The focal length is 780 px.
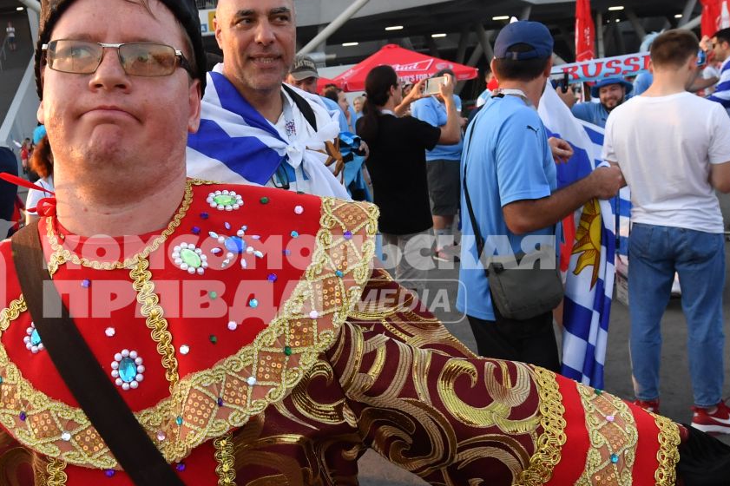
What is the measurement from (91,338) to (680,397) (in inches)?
183

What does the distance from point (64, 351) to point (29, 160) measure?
2.05ft

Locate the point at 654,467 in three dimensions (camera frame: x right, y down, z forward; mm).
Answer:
(403, 325, 1205)

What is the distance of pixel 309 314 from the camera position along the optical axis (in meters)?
1.09

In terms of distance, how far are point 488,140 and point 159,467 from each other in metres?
2.61

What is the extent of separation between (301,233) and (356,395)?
248 millimetres

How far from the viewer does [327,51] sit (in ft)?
98.5

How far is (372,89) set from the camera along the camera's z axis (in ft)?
18.8

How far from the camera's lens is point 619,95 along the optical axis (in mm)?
12484

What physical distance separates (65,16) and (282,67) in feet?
4.77

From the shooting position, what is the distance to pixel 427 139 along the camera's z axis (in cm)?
565

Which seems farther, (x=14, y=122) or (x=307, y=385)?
(x=14, y=122)

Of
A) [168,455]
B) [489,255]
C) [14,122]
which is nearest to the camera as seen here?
[168,455]

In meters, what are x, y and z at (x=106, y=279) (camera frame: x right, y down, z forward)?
(-0.37, 0.05, 1.06)

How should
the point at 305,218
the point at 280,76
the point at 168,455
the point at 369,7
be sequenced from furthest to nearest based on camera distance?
the point at 369,7, the point at 280,76, the point at 305,218, the point at 168,455

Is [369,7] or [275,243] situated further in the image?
[369,7]

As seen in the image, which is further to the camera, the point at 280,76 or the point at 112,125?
the point at 280,76

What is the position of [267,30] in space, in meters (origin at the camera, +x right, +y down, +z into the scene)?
(-0.31, -0.66, 2.45)

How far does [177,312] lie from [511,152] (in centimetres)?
238

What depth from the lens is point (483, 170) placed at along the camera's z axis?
3404 millimetres

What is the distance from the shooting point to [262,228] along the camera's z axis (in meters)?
1.14

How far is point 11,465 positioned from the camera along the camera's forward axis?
104cm

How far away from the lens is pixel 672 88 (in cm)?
428
